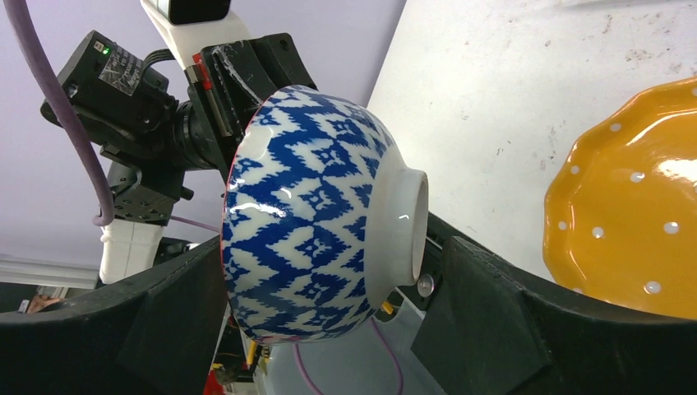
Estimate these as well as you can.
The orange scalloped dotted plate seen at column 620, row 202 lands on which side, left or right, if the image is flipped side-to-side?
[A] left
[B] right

A

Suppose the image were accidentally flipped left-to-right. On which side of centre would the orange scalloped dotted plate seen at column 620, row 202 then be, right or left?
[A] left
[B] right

A

